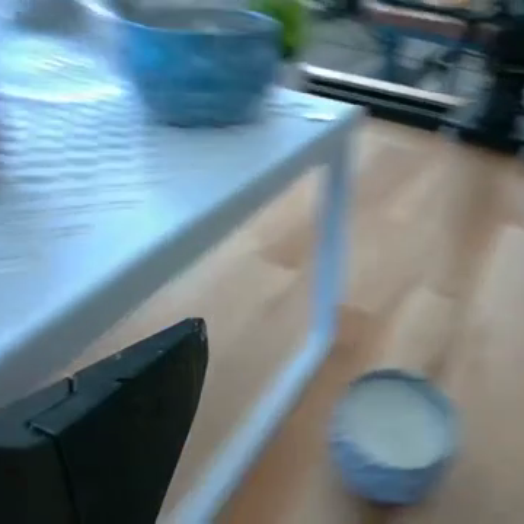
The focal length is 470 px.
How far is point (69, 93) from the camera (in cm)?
21.1
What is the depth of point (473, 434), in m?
0.277
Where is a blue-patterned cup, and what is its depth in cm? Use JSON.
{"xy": [203, 63], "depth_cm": 16.9}
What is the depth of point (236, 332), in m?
0.318
